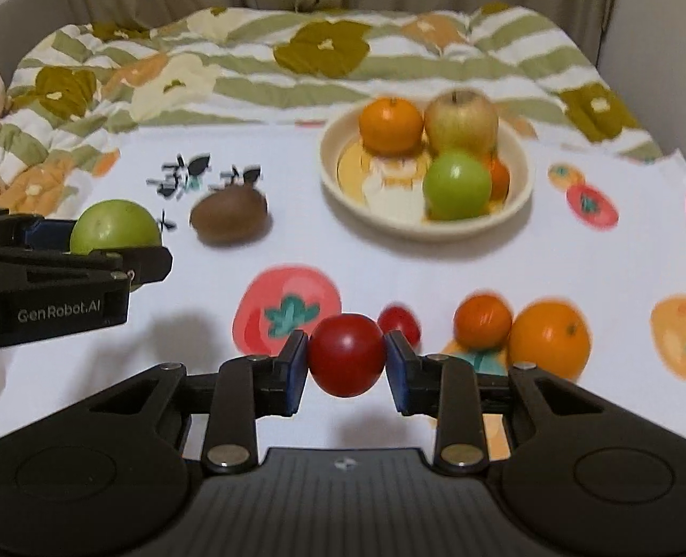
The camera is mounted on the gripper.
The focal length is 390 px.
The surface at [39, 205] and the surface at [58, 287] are 0.784 m apart.
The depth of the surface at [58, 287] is 0.102 m.
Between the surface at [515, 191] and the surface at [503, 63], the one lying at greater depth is the surface at [503, 63].
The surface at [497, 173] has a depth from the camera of 0.312 m.
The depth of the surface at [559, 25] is 1.066 m.
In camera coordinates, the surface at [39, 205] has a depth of 0.645 m.
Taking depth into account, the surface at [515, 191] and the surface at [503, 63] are 0.647 m apart.
